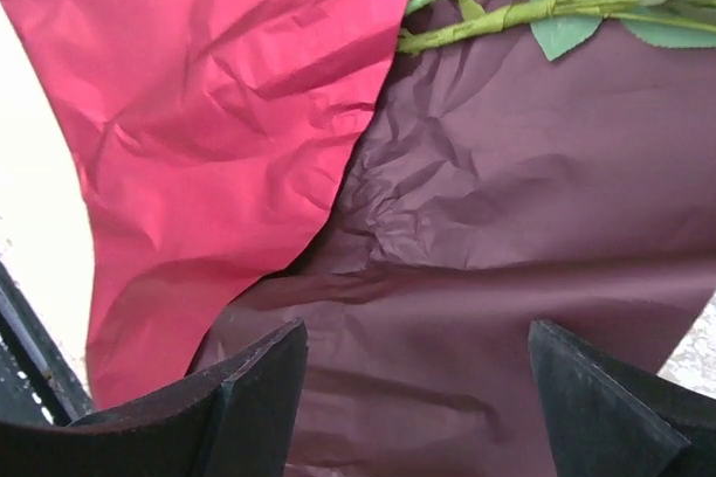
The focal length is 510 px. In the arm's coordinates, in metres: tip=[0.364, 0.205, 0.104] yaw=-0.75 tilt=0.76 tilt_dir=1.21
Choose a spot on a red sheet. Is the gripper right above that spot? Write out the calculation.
Red sheet: at (207, 29)
Going straight down, the gripper lands at: (482, 280)
Gap right in the image ≈ -0.145 m
Gap up in the image ≈ 0.125 m
Image right, in the arm's axes = (cos(yaw), sin(yaw)) = (cos(-0.75), sin(-0.75)) = (0.732, -0.682)
Image up, in the arm's axes = (-sin(yaw), cos(yaw)) = (0.682, 0.732)
Move = gap right × image right + gap up × image up = -0.145 × (0.732, -0.682) + 0.125 × (0.682, 0.732) = (-0.021, 0.190) m
Goal = tip + move = (0.364, 0.205) + (-0.021, 0.190) = (0.343, 0.395) m
Distance to move = √((-0.021)² + 0.190²) = 0.191 m
Lined up (within 0.02 m)? 0.191 ≥ 0.02, so no
